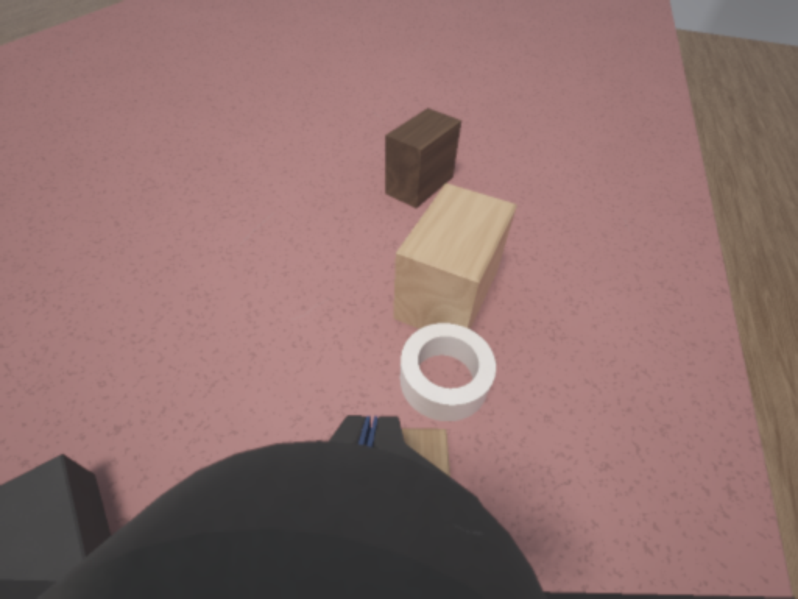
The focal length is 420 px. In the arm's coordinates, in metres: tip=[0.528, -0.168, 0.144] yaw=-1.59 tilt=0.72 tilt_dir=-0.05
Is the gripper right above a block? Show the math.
Block: pixel (451, 258)
Going straight down, the gripper lands at: (374, 490)
Gap right in the picture ≈ 0.034 m
Gap up in the picture ≈ 0.096 m
Picture right, in the arm's axes = (cos(yaw), sin(yaw)) = (cos(-1.59), sin(-1.59)) = (-0.019, -1.000)
Picture up, in the arm's axes = (-sin(yaw), cos(yaw)) = (1.000, -0.019)
Move = gap right × picture right + gap up × picture up = 0.034 × (-0.019, -1.000) + 0.096 × (1.000, -0.019) = (0.095, -0.036) m
Target = tip + move = (0.528, -0.168) + (0.095, -0.036) = (0.623, -0.204) m
Distance to move = √(0.095² + (-0.036)²) = 0.102 m
Lined up (within 0.02 m)? 0.102 ≥ 0.02, so no
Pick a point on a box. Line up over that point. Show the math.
Box: pixel (50, 520)
Going straight down, the gripper lands at: (374, 490)
Gap right in the picture ≈ -0.120 m
Gap up in the picture ≈ -0.022 m
Picture right, in the arm's axes = (cos(yaw), sin(yaw)) = (cos(-1.59), sin(-1.59)) = (-0.019, -1.000)
Picture up, in the arm's axes = (-sin(yaw), cos(yaw)) = (1.000, -0.019)
Move = gap right × picture right + gap up × picture up = -0.120 × (-0.019, -1.000) + (-0.022) × (1.000, -0.019) = (-0.020, 0.120) m
Target = tip + move = (0.528, -0.168) + (-0.020, 0.120) = (0.508, -0.048) m
Distance to move = √((-0.020)² + 0.120²) = 0.122 m
Lined up before moving (within 0.02 m)? 0.122 ≥ 0.02, so no
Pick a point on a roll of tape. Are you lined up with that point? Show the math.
Roll of tape: pixel (452, 347)
Going straight down, the gripper lands at: (374, 490)
Gap right in the picture ≈ 0.040 m
Gap up in the picture ≈ 0.075 m
Picture right, in the arm's axes = (cos(yaw), sin(yaw)) = (cos(-1.59), sin(-1.59)) = (-0.019, -1.000)
Picture up, in the arm's axes = (-sin(yaw), cos(yaw)) = (1.000, -0.019)
Move = gap right × picture right + gap up × picture up = 0.040 × (-0.019, -1.000) + 0.075 × (1.000, -0.019) = (0.074, -0.041) m
Target = tip + move = (0.528, -0.168) + (0.074, -0.041) = (0.602, -0.209) m
Distance to move = √(0.074² + (-0.041)²) = 0.085 m
Lined up (within 0.02 m)? 0.085 ≥ 0.02, so no
